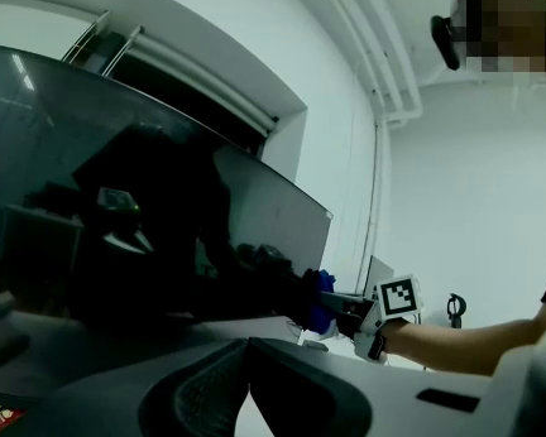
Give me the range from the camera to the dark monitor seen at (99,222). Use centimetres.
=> About 13.1 centimetres
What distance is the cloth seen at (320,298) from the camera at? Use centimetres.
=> About 35.5 centimetres
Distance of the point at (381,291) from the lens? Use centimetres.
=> About 28.5 centimetres
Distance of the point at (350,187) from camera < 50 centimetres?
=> Nope
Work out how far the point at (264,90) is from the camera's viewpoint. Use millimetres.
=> About 758 millimetres
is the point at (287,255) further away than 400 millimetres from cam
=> Nope
